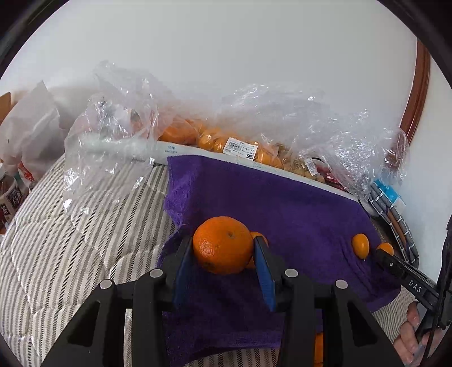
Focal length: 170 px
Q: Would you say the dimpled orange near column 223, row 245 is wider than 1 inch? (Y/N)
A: Y
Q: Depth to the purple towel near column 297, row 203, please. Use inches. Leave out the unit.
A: 10.0
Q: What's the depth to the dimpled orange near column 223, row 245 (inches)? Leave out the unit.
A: 4.0
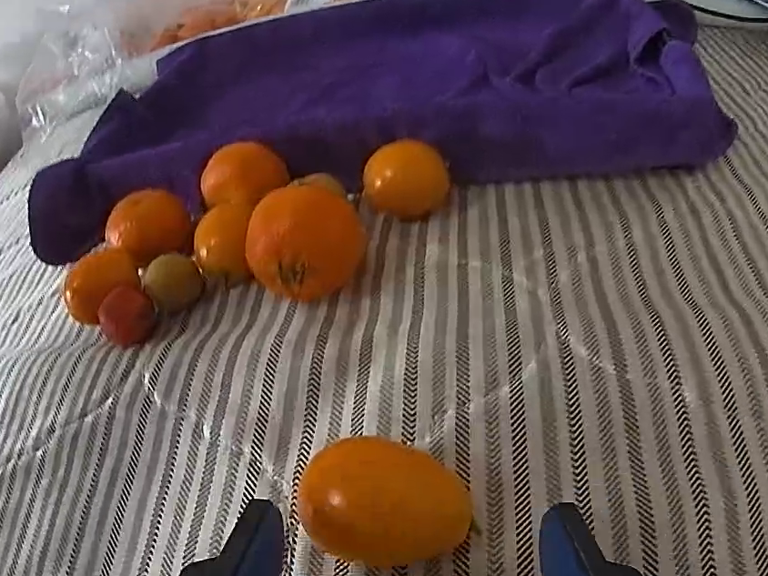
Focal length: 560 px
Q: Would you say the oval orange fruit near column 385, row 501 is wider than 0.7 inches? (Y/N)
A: Y
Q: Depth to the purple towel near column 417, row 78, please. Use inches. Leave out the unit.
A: 11.8
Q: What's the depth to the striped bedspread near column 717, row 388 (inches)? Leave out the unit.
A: 5.9
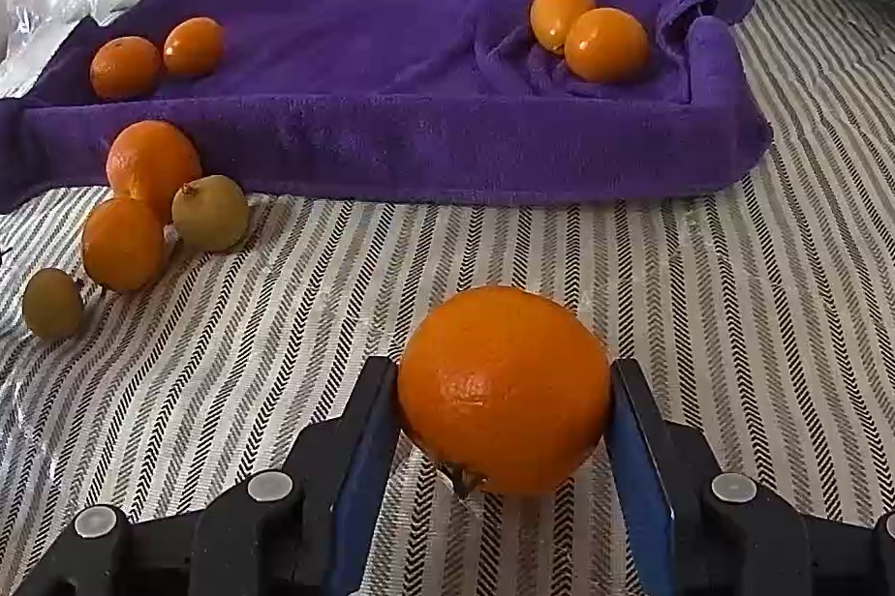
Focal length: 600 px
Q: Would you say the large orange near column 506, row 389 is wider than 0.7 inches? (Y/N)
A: Y
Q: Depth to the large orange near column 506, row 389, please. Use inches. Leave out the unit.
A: 3.9
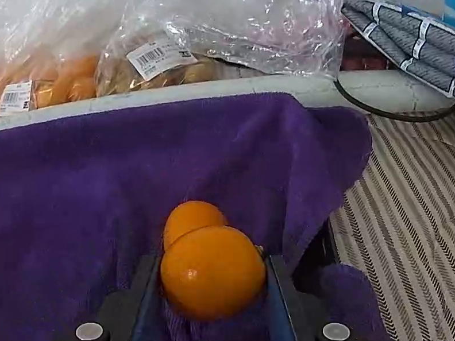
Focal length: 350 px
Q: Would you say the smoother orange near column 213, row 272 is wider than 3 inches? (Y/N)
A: N
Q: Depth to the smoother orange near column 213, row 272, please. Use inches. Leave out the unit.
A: 4.0
